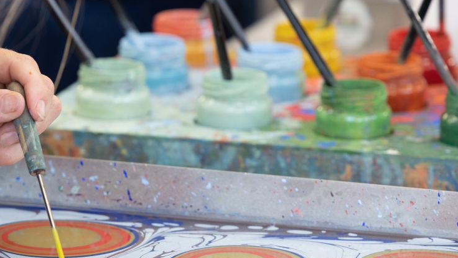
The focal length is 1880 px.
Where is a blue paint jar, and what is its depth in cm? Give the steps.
Pixel: (158, 60)
Endpoints: (129, 35), (186, 87)
Size in pixels = sqrt((186 - 129)^2 + (87 - 35)^2) = 77 px
Physical size: about 7.4 cm
Depth = focal length * physical size / size in pixels = 1880 * 7.4 / 77 = 180.7 cm
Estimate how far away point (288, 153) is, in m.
1.606
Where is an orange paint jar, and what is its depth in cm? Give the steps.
Pixel: (396, 78)
Endpoints: (366, 55), (425, 101)
Size in pixels = sqrt((425 - 366)^2 + (101 - 55)^2) = 75 px
Physical size: about 6.8 cm
Depth = focal length * physical size / size in pixels = 1880 * 6.8 / 75 = 170.5 cm
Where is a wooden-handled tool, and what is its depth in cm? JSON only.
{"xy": [37, 168], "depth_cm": 142.5}
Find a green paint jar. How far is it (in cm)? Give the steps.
Pixel: (354, 109)
Endpoints: (314, 114), (390, 108)
Size in pixels = sqrt((390 - 314)^2 + (114 - 108)^2) = 76 px
Physical size: about 6.5 cm
Depth = focal length * physical size / size in pixels = 1880 * 6.5 / 76 = 160.8 cm
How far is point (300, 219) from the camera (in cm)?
146.9
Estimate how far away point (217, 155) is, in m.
1.627
